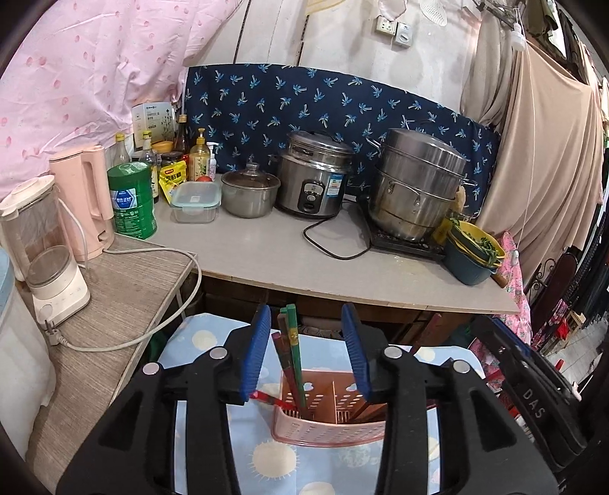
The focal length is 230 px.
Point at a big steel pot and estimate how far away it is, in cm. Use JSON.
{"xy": [407, 212], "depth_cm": 63.1}
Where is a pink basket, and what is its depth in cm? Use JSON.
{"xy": [333, 397], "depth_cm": 22.4}
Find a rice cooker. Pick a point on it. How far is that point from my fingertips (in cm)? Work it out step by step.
Where the fingertips would meet: at (304, 307), depth ≈ 13.1 cm
Rice cooker: at (314, 169), depth ≈ 66.7 cm
Forward = object depth - fingertip depth = 66.7 - 13.1 = 53.6 cm
Right of the fingertips ≈ 2.7 cm
Down from the fingertips ≈ -26.5 cm
Distance = √(forward² + right² + down²) = √(53.6² + 2.7² + (-26.5)²) = 59.9 cm
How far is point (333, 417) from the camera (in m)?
0.207
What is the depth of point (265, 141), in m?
0.904
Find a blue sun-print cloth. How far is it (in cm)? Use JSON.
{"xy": [252, 442], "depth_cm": 24.1}
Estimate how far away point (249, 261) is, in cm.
53.5
